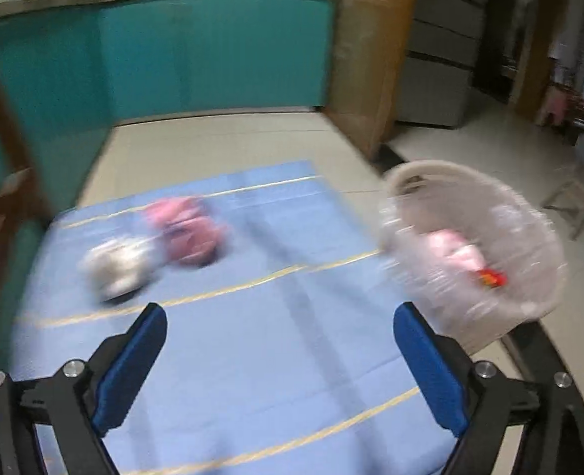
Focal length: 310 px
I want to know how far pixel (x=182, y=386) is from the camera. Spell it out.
Twenty-three centimetres.
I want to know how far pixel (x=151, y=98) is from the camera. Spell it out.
One hundred fifty-two centimetres.
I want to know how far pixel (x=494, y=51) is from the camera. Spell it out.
Two hundred seventy-six centimetres.
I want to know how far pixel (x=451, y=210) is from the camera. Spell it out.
Forty-three centimetres.
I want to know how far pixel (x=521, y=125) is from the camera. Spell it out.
Two hundred fifty-nine centimetres.
